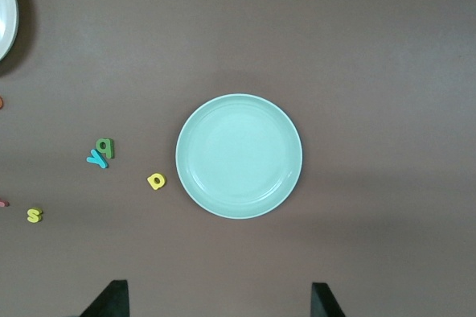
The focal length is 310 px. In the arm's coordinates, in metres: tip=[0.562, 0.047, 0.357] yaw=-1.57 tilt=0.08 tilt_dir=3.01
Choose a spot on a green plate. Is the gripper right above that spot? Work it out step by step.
Green plate: pixel (238, 154)
Going straight down, the gripper lands at: (236, 169)
Offset right in the image ≈ 0.003 m
Offset up in the image ≈ 0.025 m
Image right, in the arm's axes = (cos(yaw), sin(yaw)) = (cos(-1.57), sin(-1.57)) = (0.001, -1.000)
Image up, in the arm's axes = (-sin(yaw), cos(yaw)) = (1.000, 0.001)
Move = offset right × image right + offset up × image up = 0.003 × (0.001, -1.000) + 0.025 × (1.000, 0.001) = (0.025, -0.003) m
Goal = tip + move = (0.562, 0.047) + (0.025, -0.003) = (0.587, 0.044) m
Distance to move = √(0.025² + (-0.003)²) = 0.025 m
Lined up (within 0.02 m)? 0.025 ≥ 0.02, so no
